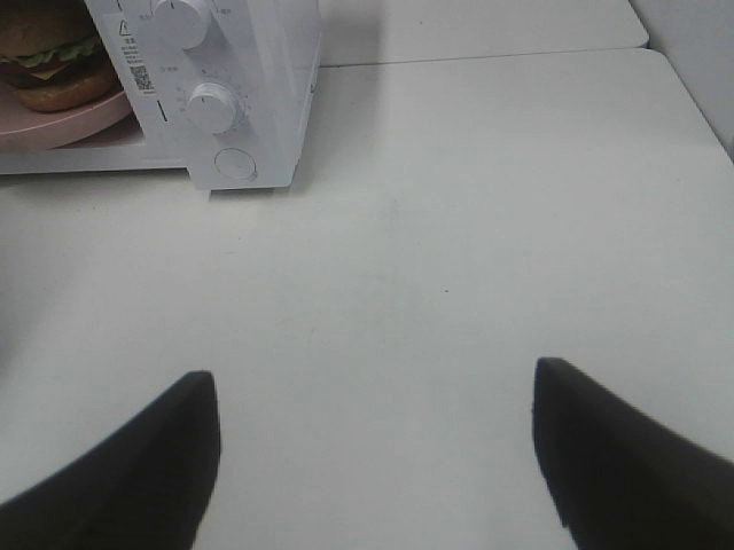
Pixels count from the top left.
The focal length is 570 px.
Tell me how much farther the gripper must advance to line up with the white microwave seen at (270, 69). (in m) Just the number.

0.383

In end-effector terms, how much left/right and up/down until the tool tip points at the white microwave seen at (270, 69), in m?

0.073 to the left, 0.052 up

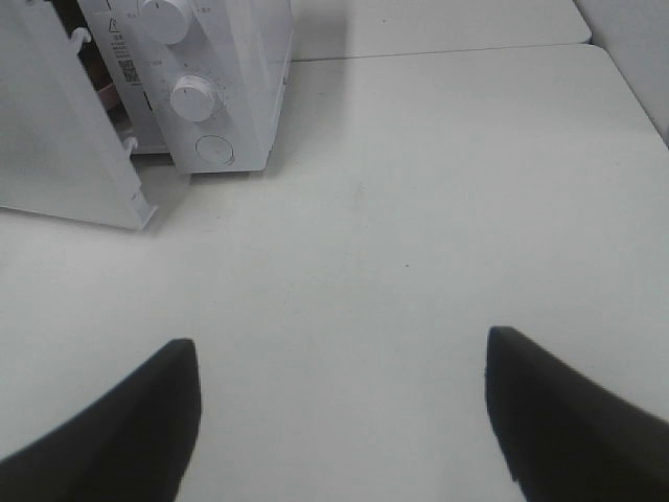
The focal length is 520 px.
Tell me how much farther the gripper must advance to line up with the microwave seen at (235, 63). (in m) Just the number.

0.365

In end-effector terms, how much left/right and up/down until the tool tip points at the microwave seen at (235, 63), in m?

0.079 to the left, 0.053 up

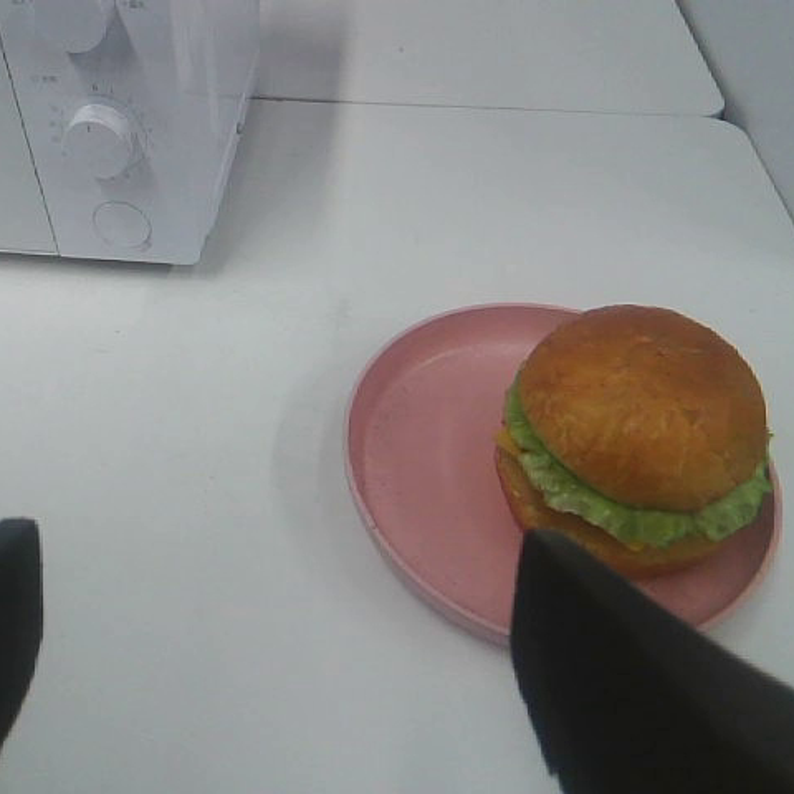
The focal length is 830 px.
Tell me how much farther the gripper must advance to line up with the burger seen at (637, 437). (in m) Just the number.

0.186

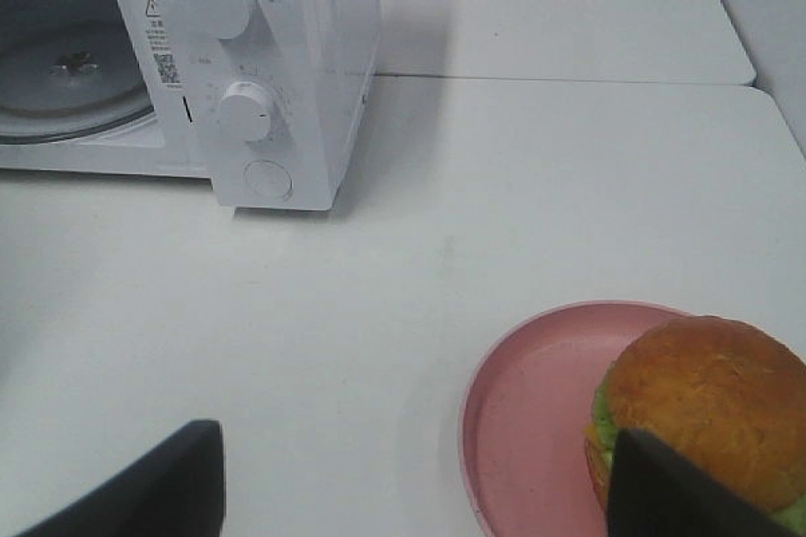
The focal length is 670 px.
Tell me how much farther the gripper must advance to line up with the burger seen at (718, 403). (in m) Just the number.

0.145

